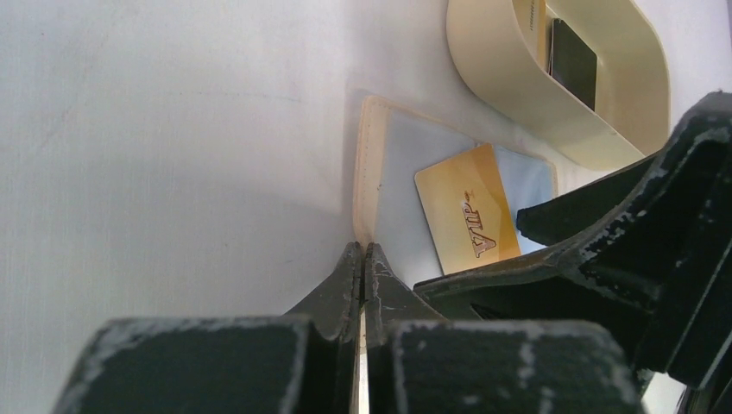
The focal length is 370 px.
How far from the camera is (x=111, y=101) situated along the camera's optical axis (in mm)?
110

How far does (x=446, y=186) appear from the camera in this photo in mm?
179

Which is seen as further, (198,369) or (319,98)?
(319,98)

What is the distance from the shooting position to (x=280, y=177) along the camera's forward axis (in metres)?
0.14

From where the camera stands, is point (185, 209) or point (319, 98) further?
point (319, 98)

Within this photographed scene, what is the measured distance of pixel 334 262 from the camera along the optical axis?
0.15 metres

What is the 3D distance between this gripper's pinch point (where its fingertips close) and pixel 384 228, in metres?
0.02

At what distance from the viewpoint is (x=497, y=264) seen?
123 millimetres

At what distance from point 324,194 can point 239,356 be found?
11.8 centimetres

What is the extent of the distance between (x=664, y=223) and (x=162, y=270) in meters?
0.13

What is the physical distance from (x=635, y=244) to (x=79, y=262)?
0.14 m

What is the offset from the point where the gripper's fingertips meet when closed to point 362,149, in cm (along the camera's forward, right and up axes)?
(1.1, 0.0, 4.3)

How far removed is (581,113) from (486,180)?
6.1 cm

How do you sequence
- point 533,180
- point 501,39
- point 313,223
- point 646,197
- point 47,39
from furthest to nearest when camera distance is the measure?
point 533,180 > point 501,39 > point 313,223 > point 47,39 > point 646,197

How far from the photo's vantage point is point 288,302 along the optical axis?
0.14 meters

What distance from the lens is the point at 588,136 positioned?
0.21 meters

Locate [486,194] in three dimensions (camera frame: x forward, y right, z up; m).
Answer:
(0.191, 0.061, 0.007)

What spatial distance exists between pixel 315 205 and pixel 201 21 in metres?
0.07

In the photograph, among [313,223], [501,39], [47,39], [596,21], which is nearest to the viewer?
[47,39]

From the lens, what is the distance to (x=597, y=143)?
219 millimetres

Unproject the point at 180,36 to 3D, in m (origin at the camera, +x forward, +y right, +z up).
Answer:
(0.122, -0.062, 0.057)

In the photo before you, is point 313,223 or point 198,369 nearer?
point 198,369

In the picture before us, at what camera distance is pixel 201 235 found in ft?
0.40

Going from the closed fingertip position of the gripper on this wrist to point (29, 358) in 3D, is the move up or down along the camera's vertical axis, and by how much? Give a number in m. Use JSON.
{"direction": "down", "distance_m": 0.021}

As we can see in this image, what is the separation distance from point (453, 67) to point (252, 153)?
0.403 ft

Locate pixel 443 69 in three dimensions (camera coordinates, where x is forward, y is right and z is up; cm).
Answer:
(19.4, 4.0, 7.3)

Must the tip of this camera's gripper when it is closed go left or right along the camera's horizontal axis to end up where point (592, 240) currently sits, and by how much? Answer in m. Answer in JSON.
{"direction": "right", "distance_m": 0.052}
